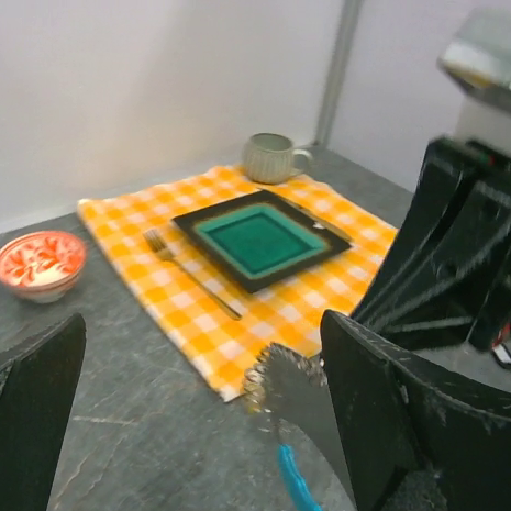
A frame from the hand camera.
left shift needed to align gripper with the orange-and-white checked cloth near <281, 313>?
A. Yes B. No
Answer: B
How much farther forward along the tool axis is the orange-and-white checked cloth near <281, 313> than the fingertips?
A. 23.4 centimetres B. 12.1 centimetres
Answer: A
